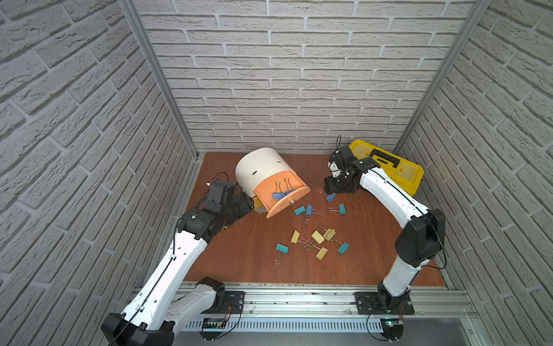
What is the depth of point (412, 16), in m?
0.744
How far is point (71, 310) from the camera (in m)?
0.547
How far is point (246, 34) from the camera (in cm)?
78.5
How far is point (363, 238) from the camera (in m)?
0.916
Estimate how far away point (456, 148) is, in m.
0.815
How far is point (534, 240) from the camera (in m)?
0.563
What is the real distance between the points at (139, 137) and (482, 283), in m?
1.329
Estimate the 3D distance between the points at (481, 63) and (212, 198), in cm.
98.9
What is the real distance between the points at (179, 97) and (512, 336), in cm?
149.7
